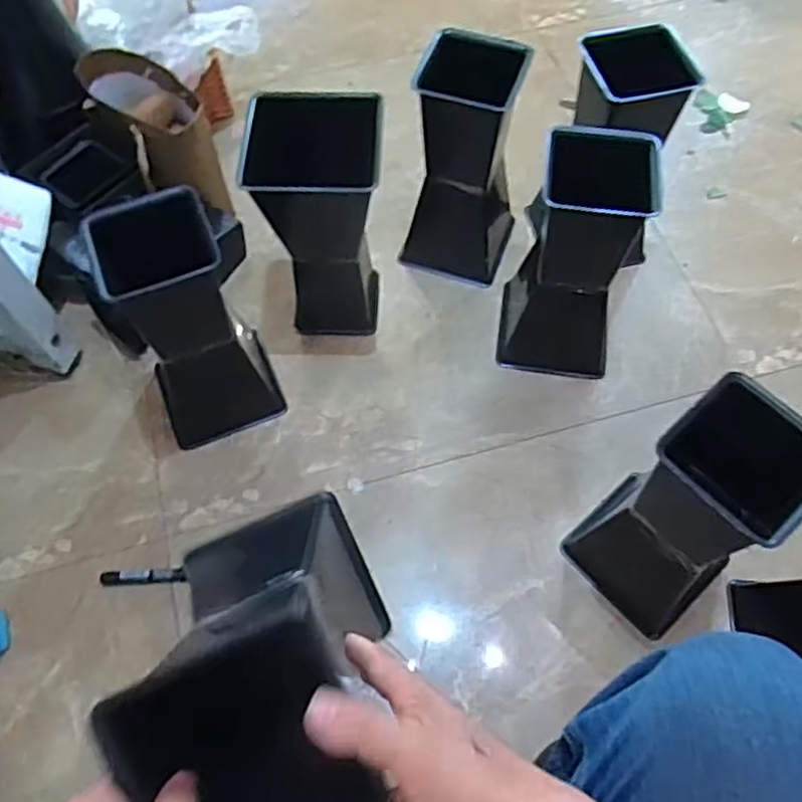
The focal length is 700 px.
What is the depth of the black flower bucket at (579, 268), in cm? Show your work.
Edge pixels: (617, 130), (545, 373)
True size ≈ 31.0 cm
Apparent size = √((617 − 545)² + (373 − 130)²) = 253 px
Distance from the camera = focal length × true size ÷ apparent size = 700 × 31.0 ÷ 253 = 85.8 cm
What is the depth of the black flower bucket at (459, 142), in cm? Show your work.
Edge pixels: (477, 32), (449, 276)
True size ≈ 32.5 cm
Apparent size = √((477 − 449)² + (276 − 32)²) = 246 px
Distance from the camera = focal length × true size ÷ apparent size = 700 × 32.5 ÷ 246 = 92.5 cm
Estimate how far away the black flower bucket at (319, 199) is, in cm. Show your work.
Edge pixels: (310, 91), (306, 335)
True size ≈ 30.8 cm
Apparent size = √((310 − 306)² + (335 − 91)²) = 244 px
Distance from the camera = focal length × true size ÷ apparent size = 700 × 30.8 ÷ 244 = 88.4 cm
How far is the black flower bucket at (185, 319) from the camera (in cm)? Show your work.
Edge pixels: (128, 200), (228, 436)
True size ≈ 29.9 cm
Apparent size = √((228 − 128)² + (436 − 200)²) = 256 px
Distance from the camera = focal length × true size ÷ apparent size = 700 × 29.9 ÷ 256 = 81.8 cm
